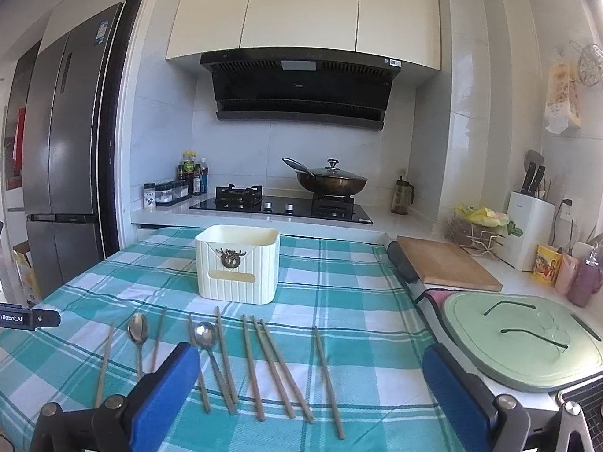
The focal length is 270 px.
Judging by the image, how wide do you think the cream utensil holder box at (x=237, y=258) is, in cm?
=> 16.4
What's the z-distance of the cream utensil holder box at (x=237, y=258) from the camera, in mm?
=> 494
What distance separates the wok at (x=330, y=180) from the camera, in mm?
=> 1055
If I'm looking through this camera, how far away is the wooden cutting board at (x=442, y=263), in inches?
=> 24.3
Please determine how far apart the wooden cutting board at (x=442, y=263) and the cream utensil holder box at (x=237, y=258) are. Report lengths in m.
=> 0.481
